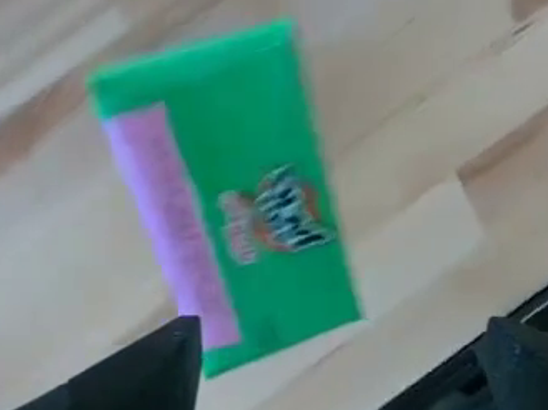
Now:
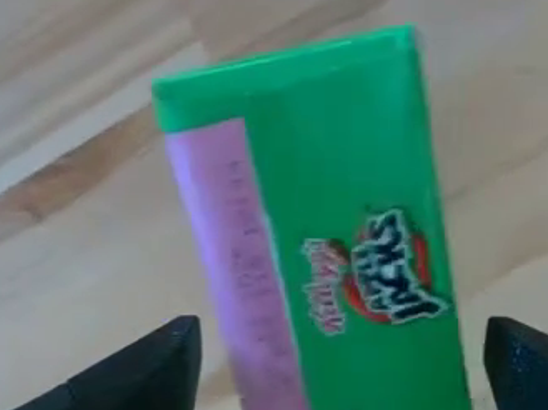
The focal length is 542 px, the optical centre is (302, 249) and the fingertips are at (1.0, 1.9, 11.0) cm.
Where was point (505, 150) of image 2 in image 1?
[399, 95]
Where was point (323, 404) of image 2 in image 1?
[245, 315]
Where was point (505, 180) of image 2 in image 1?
[401, 122]
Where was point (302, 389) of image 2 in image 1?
[228, 305]
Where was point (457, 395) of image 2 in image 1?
[348, 301]
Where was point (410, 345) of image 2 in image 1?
[307, 267]
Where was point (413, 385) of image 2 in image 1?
[308, 297]
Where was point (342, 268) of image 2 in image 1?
[249, 213]
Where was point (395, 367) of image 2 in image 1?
[293, 285]
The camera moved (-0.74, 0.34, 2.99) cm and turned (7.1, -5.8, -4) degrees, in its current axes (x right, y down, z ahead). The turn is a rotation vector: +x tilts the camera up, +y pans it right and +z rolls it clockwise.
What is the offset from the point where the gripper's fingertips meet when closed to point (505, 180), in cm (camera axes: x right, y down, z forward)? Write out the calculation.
Match in image 1: (401, 122)
Lens distortion: small
Without the rotation = (401, 122) rotated by (-7.1, 5.8, 4) degrees = (463, 198)
Shift in x = 463 - 505 = -42 px
Pixels from centre = 463 - 302 = 161 px
Depth = (focal length * move right - pixels from centre * move ahead) / shift = (542 * (-0.74) - 161 * 2.99) / (-42) = (-401.08 - 481.39) / (-42) = -882.47 / (-42) = 21.0 cm
Right of the camera = (x - centre x) * depth / focal length = (505 - 302) * 21.0 / 542 = 7.9 cm
Down from the camera = (y - centre y) * depth / focal length = (180 - 249) * 21.0 / 542 = -2.7 cm
From the fingertips = (right, down, depth) - fingertips = (7.9, -2.7, 21.0) - (1.0, 1.9, 11.0) = (6.9, -4.6, 10.0) cm
Between the fingers? no
